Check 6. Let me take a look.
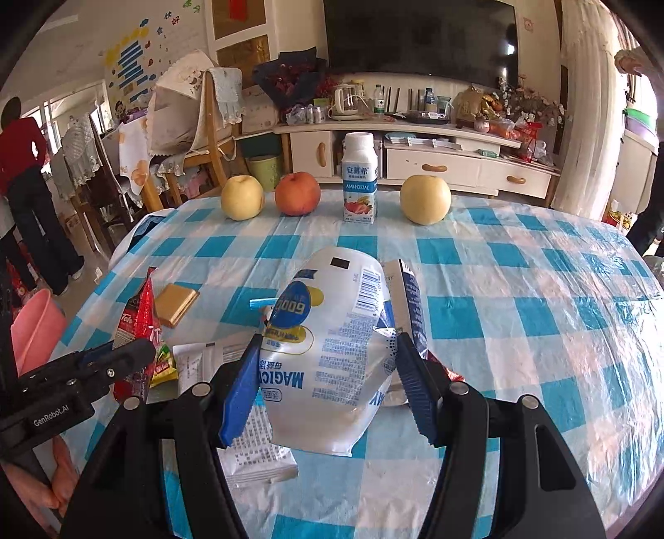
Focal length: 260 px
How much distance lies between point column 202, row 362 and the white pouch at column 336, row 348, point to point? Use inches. Approx. 6.4 inches
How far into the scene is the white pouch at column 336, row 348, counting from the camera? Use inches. Approx. 4.0 inches
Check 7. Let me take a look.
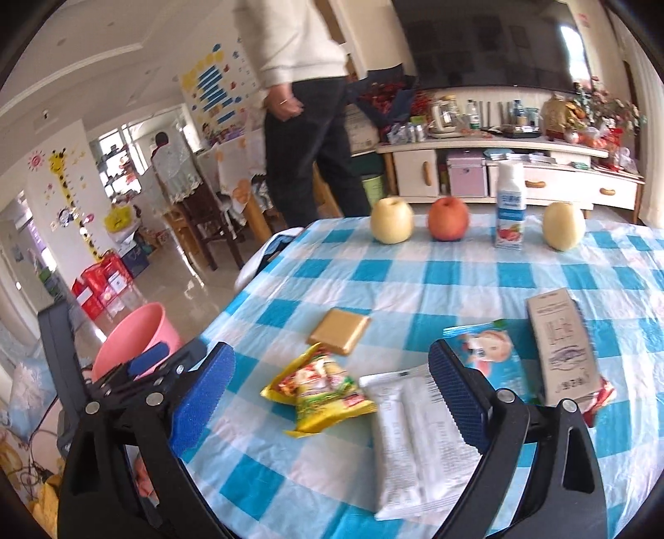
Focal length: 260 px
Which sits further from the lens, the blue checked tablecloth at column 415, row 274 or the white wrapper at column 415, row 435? The blue checked tablecloth
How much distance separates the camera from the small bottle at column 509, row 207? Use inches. Approx. 11.9 inches
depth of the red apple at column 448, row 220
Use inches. Approx. 14.8 inches
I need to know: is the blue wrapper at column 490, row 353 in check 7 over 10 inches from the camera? No
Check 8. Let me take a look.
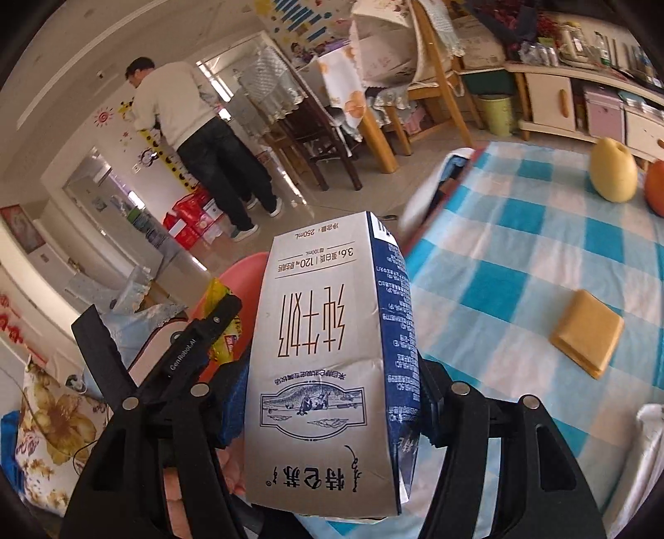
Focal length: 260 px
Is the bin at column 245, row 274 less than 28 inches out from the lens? Yes
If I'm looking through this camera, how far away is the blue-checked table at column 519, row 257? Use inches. Approx. 8.3 inches
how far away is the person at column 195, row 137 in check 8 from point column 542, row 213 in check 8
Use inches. Approx. 68.7 inches
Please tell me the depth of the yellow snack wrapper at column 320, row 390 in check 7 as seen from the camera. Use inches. Approx. 8.9 inches
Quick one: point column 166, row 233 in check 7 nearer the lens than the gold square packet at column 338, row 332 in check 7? No
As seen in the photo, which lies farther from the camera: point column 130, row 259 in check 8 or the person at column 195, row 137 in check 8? Point column 130, row 259 in check 8
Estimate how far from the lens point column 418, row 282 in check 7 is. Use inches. Approx. 13.6 inches
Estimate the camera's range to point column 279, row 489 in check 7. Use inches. Approx. 6.5 inches
